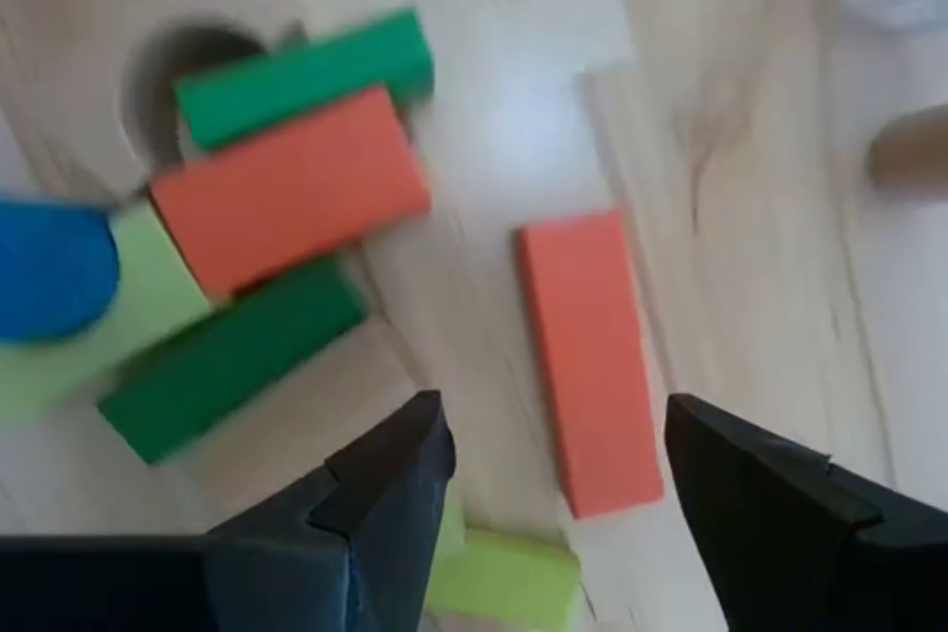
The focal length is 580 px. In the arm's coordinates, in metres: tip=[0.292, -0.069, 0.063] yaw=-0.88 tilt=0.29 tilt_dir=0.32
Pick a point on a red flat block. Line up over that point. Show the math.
Red flat block: at (592, 359)
Going straight down, the gripper lands at: (519, 361)
Offset right in the image ≈ 0.019 m
Offset up in the image ≈ 0.003 m
Image right, in the arm's axes = (cos(yaw), sin(yaw)) = (cos(-0.88), sin(-0.88)) = (0.637, -0.771)
Image up, in the arm's axes = (-sin(yaw), cos(yaw)) = (0.771, 0.637)
Move = offset right * image right + offset up * image up = 0.019 * (0.637, -0.771) + 0.003 * (0.771, 0.637) = (0.014, -0.013) m
Target = tip + move = (0.292, -0.069) + (0.014, -0.013) = (0.306, -0.082) m
Distance to move = sqrt(0.014^2 + (-0.013)^2) = 0.019 m
Lined up to begin with (within 0.02 m)? 0.019 < 0.02, so yes
